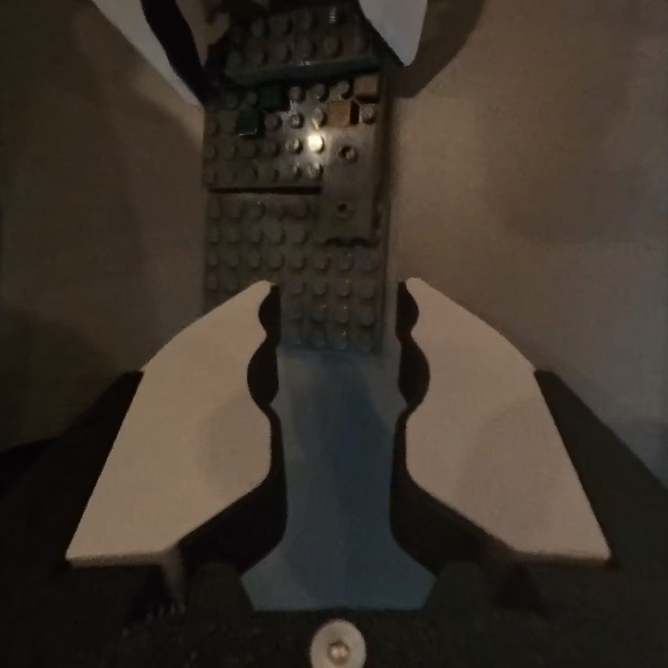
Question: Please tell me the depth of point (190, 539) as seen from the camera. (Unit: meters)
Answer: roughly 0.065 m

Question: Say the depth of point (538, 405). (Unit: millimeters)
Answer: roughly 86 mm

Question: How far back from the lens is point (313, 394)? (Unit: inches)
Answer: roughly 6.3 in

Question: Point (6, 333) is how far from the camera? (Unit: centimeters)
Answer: roughly 20.7 cm

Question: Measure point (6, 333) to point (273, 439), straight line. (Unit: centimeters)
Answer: roughly 18.3 cm

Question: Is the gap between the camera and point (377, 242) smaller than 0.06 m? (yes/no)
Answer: no

